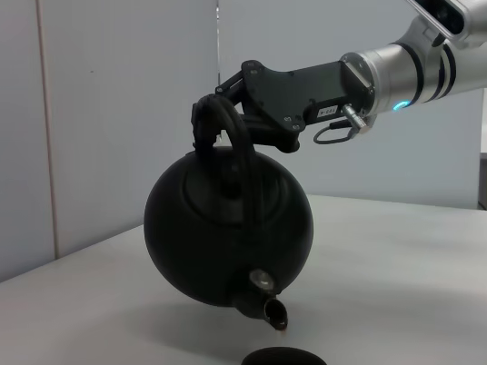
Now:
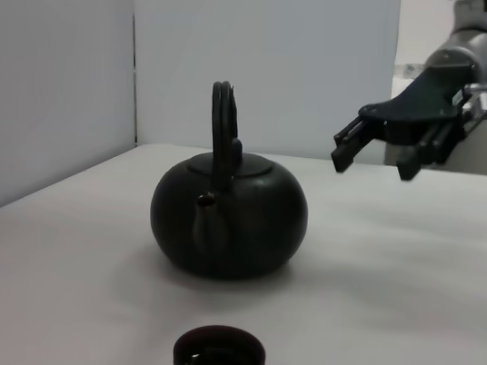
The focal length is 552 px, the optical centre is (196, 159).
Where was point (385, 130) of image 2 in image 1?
moved
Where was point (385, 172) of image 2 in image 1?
[478, 216]
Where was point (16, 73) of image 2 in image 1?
[112, 122]
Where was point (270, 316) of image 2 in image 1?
[343, 347]
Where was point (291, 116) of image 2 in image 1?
[376, 160]
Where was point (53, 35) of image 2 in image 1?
[145, 88]
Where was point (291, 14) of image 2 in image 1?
hidden
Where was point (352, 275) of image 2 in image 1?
[431, 313]
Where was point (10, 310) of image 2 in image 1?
[99, 330]
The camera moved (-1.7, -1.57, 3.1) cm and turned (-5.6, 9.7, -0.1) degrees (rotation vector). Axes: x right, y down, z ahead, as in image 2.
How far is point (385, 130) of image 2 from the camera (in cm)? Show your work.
Same point in image 1: it moved, so can't triangulate
Estimated depth ≈ 43.9 cm
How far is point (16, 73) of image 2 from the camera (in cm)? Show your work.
Same point in image 1: (112, 122)
Lens distortion: small
Corrected for the turn = (112, 122) rotated by (5.6, -9.7, 0.1) degrees = (11, 64)
Shift in y = 64 − 73 = -9 px, too small to triangulate
Estimated depth ≈ 63.5 cm
